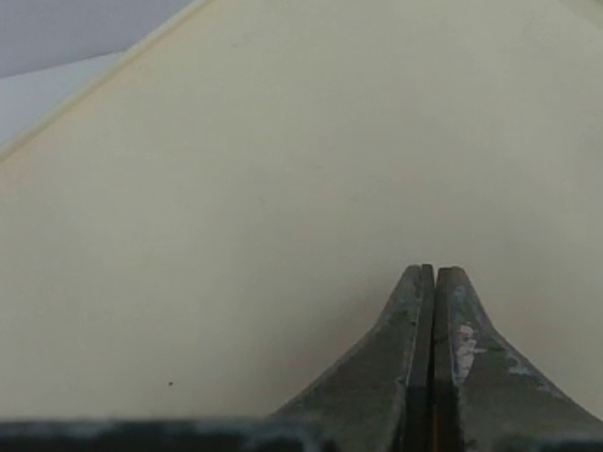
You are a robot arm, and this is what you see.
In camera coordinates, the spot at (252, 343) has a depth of 15.7 centimetres.
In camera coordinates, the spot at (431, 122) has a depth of 17.6 centimetres.
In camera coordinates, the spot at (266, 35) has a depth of 19.1 centimetres.
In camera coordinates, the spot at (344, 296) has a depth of 16.0 centimetres.
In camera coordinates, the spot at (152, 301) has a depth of 16.2 centimetres.
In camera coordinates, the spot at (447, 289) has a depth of 12.7 centimetres.
